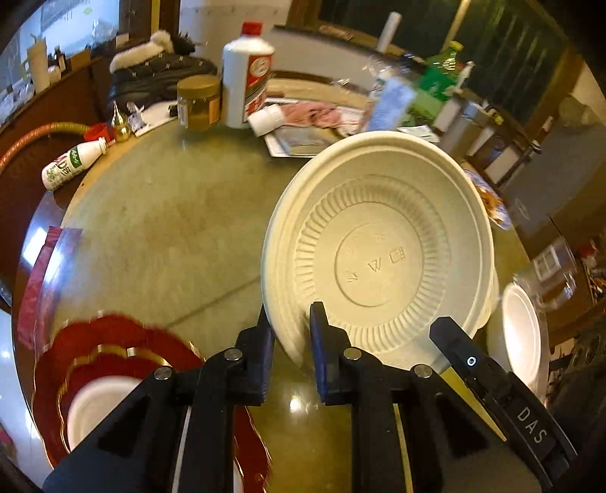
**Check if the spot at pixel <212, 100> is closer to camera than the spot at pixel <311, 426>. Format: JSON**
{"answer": false}

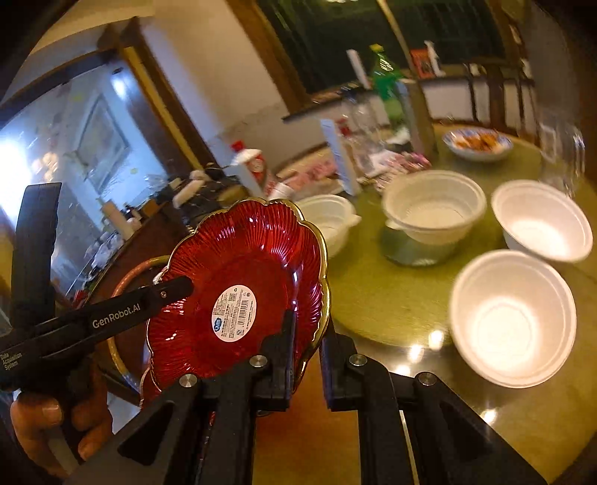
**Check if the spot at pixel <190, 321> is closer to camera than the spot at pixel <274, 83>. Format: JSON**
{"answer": true}

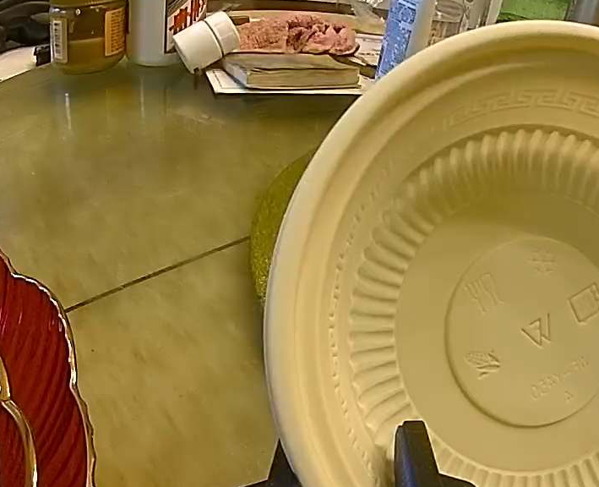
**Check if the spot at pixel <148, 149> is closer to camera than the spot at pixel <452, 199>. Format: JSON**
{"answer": false}

